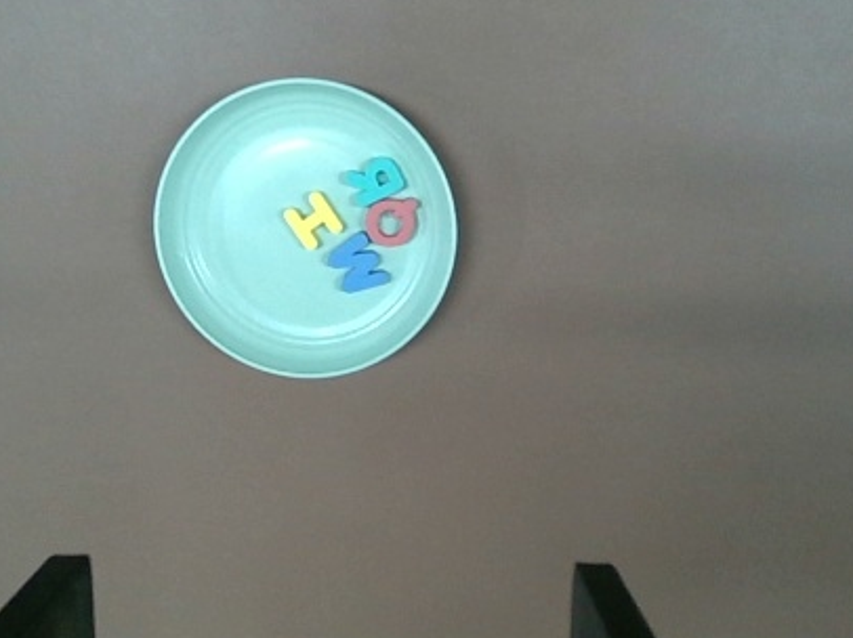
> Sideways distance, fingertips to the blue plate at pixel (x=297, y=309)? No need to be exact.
5 cm to the left.
